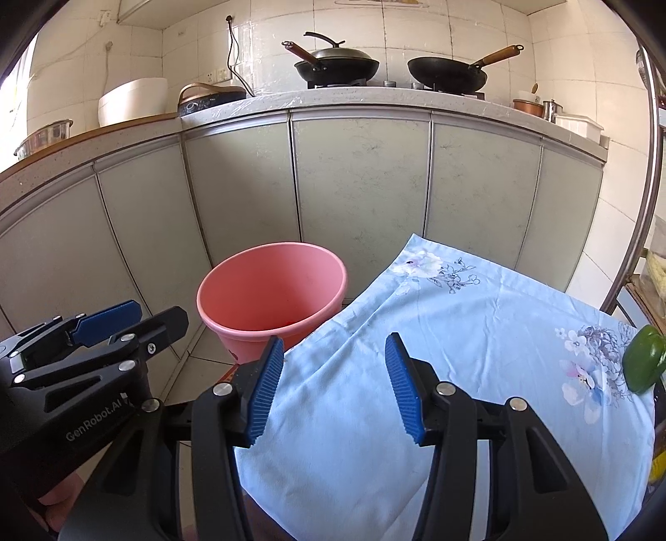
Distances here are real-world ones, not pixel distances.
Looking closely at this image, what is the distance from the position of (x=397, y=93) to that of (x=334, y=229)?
0.453 m

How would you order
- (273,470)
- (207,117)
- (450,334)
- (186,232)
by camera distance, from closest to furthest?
(273,470)
(450,334)
(207,117)
(186,232)

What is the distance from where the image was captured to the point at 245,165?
70.1cm

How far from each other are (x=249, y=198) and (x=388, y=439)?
0.767m

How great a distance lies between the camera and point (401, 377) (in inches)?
3.48

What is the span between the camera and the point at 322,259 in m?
0.424

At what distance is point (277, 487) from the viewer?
0.135 metres

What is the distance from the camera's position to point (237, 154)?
68.1 cm

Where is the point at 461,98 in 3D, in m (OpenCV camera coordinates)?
(0.344, -0.481, 0.505)

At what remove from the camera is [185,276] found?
0.771 metres

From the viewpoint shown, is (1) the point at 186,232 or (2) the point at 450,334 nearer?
(2) the point at 450,334

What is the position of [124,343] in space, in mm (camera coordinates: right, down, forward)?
(-83, 27, 74)

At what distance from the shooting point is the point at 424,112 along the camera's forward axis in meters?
0.560

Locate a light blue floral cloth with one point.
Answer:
(458, 354)

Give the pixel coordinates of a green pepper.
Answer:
[644, 364]

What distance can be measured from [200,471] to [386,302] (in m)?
0.290

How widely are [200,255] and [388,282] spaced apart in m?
0.768

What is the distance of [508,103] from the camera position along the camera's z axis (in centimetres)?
85.0

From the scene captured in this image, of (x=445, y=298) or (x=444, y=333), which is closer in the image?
(x=444, y=333)
